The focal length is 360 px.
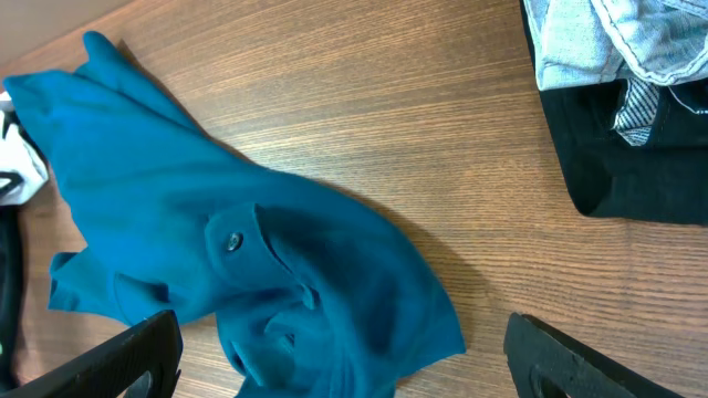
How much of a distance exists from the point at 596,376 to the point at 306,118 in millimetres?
289

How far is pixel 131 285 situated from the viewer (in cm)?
29.5

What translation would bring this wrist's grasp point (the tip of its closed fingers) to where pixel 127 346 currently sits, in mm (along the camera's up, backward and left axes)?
(5, 24, 44)

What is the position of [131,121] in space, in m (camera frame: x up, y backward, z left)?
(0.086, -0.395, 0.243)

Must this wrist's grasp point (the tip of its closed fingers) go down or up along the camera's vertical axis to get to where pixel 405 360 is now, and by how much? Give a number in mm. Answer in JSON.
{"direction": "down", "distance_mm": 52}

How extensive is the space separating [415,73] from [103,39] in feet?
1.42

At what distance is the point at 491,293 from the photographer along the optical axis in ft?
0.75

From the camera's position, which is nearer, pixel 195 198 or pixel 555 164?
pixel 555 164

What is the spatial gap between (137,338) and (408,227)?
0.674ft

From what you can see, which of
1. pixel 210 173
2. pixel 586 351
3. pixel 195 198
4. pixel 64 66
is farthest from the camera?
pixel 64 66

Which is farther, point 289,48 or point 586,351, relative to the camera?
point 289,48

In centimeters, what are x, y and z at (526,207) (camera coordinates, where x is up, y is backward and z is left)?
(-0.6, -22.9, -11.2)

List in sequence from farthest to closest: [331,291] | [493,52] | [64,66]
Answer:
[64,66] → [493,52] → [331,291]

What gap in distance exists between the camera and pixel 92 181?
39.9 cm

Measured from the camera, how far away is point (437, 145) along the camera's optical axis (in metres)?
0.26

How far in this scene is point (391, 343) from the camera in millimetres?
183

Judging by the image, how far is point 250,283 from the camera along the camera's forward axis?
0.20 metres

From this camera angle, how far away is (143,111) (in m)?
0.40

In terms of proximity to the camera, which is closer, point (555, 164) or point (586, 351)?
point (586, 351)

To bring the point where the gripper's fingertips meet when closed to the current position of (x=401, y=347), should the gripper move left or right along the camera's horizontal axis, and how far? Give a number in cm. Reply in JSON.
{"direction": "right", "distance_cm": 2.6}

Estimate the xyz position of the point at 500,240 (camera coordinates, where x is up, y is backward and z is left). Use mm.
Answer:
(-27, -232, -97)

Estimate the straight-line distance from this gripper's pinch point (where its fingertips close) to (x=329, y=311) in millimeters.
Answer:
93

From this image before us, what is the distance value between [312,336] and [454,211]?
12.6 cm

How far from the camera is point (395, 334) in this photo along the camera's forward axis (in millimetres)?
186

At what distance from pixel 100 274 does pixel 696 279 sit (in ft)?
1.47

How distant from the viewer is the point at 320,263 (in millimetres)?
190

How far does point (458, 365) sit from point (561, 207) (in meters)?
0.12
